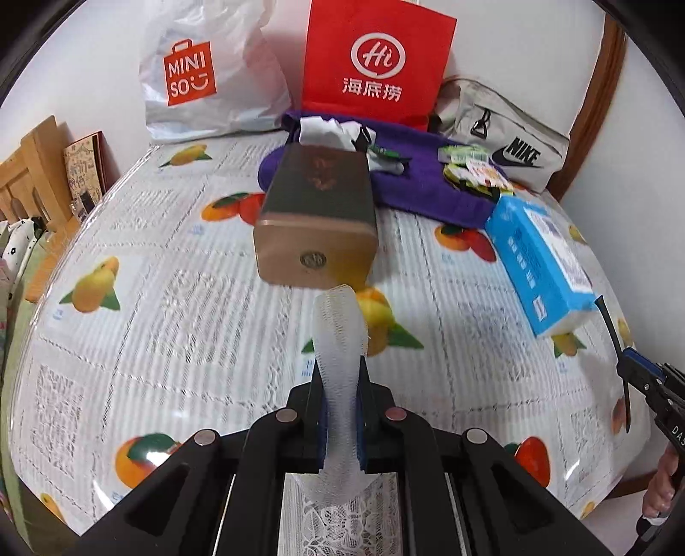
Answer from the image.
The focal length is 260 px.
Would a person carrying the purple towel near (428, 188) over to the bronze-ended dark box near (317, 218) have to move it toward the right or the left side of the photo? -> Left
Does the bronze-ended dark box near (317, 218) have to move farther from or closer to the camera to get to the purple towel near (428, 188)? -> Farther
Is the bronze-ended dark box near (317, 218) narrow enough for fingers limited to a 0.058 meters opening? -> No
